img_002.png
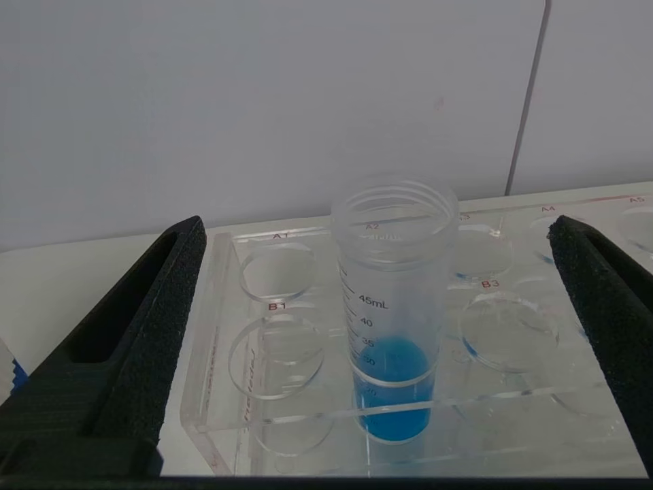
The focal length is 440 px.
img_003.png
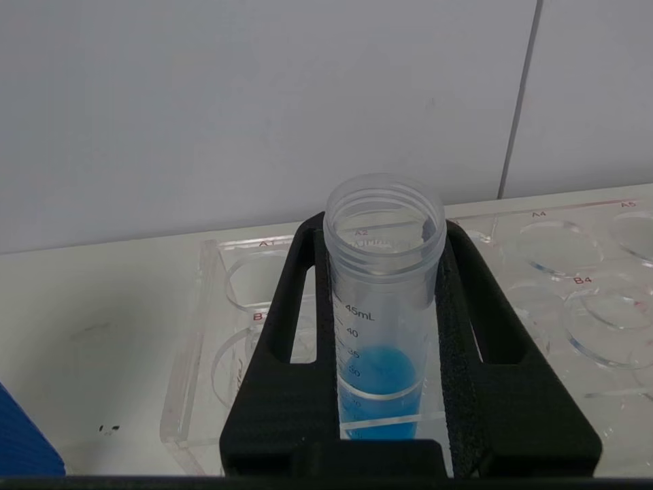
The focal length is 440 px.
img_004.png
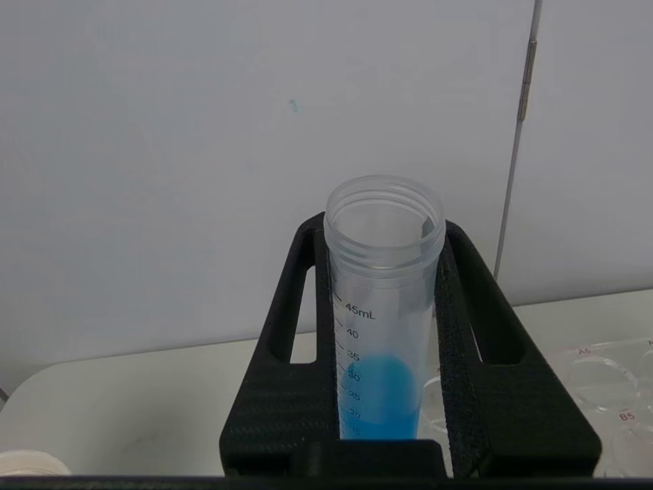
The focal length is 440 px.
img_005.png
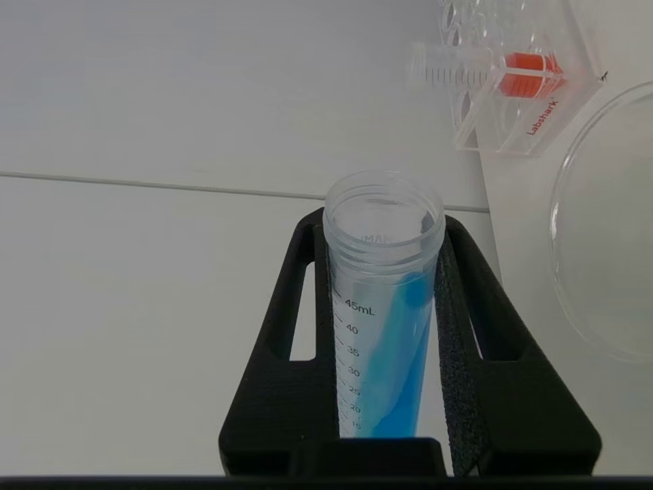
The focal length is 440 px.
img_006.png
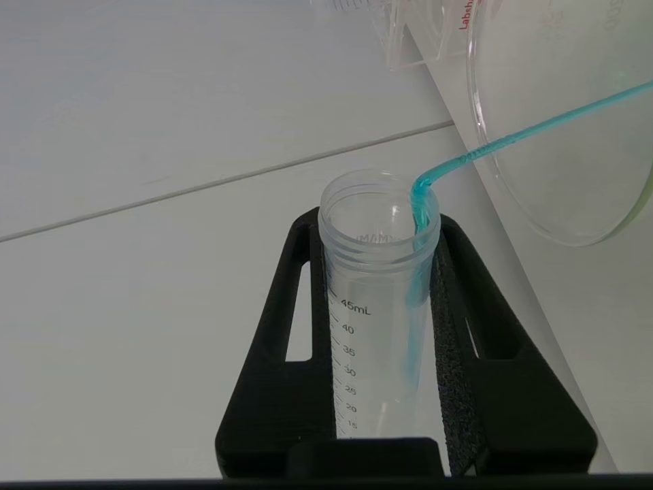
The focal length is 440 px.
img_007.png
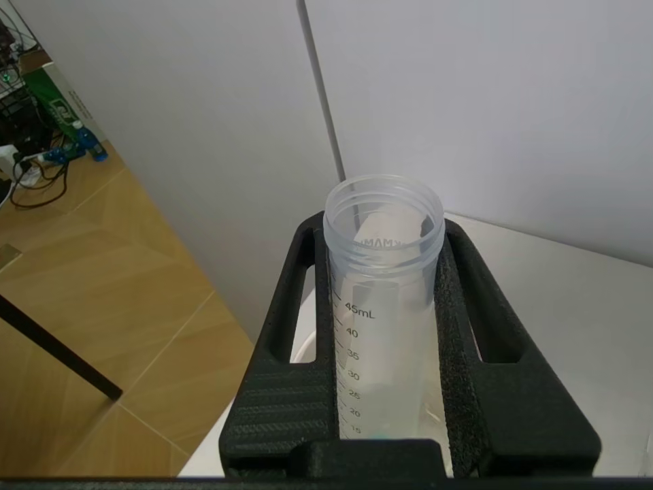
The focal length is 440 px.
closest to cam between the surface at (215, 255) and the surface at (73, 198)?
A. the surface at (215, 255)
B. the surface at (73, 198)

A. the surface at (215, 255)

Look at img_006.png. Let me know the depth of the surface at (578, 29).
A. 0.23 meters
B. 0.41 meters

A. 0.23 meters

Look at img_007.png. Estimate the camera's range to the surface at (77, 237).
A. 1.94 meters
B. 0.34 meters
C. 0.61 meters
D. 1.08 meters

A. 1.94 meters

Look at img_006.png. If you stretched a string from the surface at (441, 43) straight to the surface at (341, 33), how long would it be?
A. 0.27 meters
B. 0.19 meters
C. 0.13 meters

B. 0.19 meters

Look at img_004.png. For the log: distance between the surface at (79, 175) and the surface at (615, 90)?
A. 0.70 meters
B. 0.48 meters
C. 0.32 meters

C. 0.32 meters

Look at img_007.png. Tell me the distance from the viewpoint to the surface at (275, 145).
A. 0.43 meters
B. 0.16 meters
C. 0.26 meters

A. 0.43 meters

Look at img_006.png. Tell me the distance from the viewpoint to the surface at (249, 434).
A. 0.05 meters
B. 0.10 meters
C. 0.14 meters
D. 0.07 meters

D. 0.07 meters

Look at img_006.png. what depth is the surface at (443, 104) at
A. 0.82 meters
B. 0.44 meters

B. 0.44 meters

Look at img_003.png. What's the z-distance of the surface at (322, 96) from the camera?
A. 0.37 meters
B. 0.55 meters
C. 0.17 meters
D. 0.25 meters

D. 0.25 meters

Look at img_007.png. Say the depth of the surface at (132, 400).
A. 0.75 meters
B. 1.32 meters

B. 1.32 meters

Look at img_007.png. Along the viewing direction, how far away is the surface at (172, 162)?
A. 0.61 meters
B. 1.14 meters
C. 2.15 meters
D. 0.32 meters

A. 0.61 meters

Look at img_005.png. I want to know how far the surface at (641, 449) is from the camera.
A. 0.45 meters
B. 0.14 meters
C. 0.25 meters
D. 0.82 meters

C. 0.25 meters

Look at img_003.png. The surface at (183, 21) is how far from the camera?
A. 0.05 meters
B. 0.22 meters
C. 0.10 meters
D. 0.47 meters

B. 0.22 meters

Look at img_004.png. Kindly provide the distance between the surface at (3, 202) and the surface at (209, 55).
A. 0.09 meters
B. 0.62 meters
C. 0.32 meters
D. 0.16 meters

D. 0.16 meters

